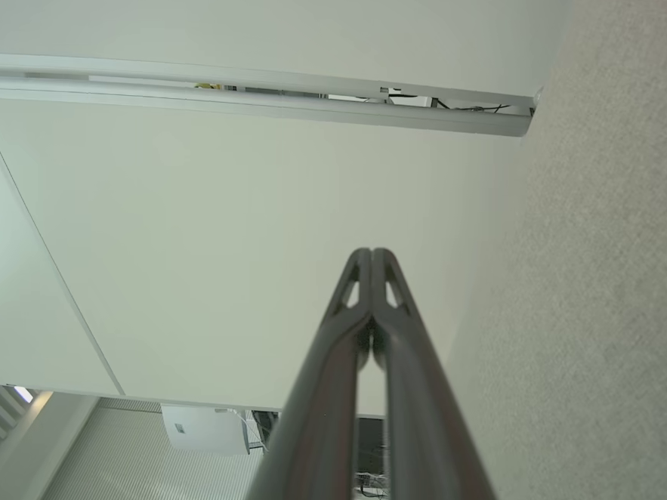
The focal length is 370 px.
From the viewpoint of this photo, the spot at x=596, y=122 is 21.3cm away.
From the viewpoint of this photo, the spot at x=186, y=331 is 106.9cm away.
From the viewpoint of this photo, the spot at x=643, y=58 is 17.3cm away.
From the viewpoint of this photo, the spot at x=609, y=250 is 19.3cm away.
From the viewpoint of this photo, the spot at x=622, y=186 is 18.5cm away.
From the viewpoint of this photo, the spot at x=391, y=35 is 56.8cm away.
